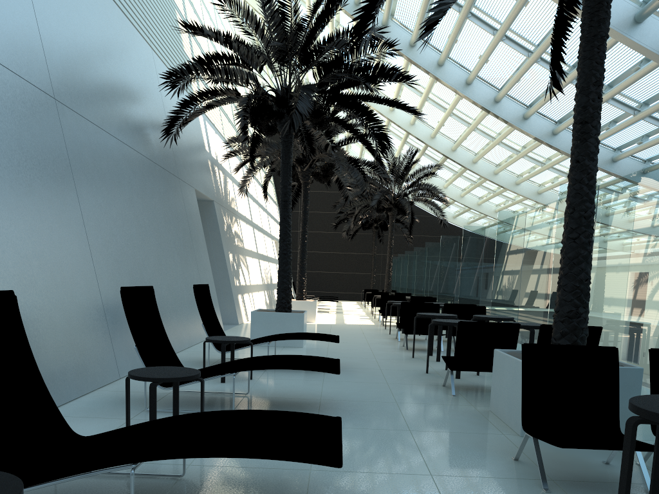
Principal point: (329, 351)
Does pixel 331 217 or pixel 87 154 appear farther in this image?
pixel 331 217

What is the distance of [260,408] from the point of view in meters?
5.56

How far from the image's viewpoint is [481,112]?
1751 centimetres

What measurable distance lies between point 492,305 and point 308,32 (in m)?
5.89

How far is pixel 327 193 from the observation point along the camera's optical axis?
34.7 meters

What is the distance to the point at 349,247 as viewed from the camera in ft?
115

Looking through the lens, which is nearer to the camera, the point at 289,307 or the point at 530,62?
the point at 289,307

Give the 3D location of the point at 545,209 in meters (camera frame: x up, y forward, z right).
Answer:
(2.33, 9.20, 3.54)

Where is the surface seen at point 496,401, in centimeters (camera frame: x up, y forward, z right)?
(-50, 561, 167)

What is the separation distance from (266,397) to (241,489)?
265cm

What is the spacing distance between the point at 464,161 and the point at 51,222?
19.3 metres

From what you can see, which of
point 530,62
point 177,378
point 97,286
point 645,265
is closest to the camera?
point 177,378

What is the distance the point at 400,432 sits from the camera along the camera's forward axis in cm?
485

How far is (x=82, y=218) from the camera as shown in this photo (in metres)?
6.52

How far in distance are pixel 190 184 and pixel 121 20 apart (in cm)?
346

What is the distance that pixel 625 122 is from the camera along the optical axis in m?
13.7

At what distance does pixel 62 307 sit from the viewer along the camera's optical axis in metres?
5.68

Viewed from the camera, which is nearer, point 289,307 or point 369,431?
point 369,431

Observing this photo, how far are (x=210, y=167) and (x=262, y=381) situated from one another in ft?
32.2

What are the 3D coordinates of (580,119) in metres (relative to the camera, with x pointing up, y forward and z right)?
(2.08, 5.05, 2.26)

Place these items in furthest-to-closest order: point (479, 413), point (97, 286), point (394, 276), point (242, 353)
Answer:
point (394, 276), point (242, 353), point (97, 286), point (479, 413)

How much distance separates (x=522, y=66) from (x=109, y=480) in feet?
46.2

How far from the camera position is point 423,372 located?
8.21 meters
